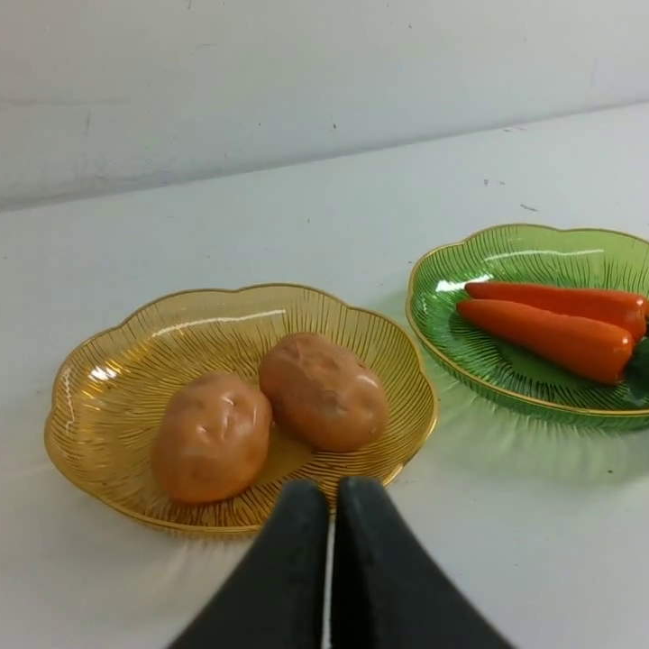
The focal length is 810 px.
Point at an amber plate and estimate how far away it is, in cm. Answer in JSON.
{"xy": [200, 332], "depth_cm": 59.6}
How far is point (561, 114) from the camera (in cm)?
105.3
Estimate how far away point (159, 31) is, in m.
0.770
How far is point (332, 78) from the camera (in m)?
0.876
